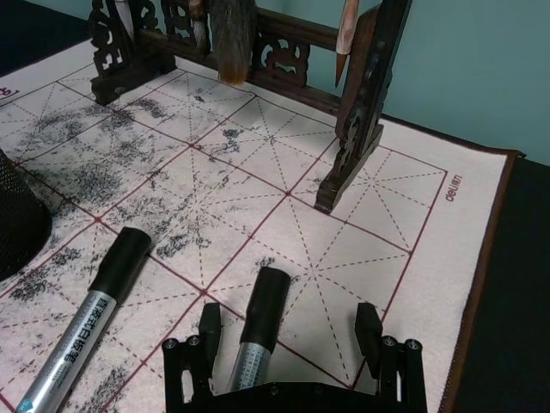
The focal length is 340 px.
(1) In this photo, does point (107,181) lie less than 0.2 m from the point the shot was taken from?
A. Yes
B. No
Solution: B. No
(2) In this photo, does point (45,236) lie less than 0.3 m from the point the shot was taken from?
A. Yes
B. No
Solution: A. Yes
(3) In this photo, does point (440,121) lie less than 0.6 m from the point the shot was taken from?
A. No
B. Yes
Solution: B. Yes
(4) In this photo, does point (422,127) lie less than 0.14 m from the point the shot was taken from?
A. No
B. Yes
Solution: A. No
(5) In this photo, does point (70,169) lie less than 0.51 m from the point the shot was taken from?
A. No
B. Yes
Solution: B. Yes
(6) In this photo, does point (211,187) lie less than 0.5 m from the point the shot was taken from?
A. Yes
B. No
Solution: A. Yes
